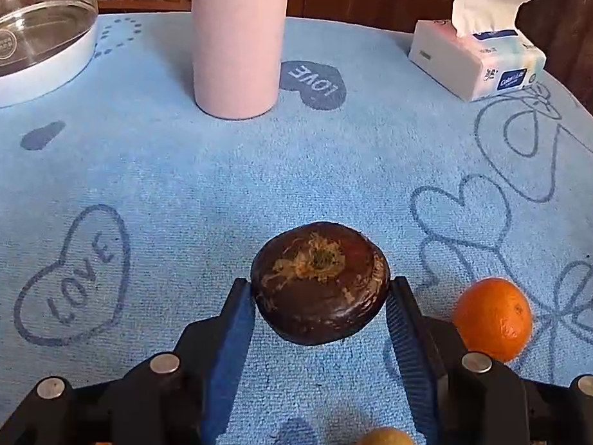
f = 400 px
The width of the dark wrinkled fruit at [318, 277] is 0.040 metres.
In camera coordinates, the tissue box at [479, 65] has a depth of 0.317 metres.
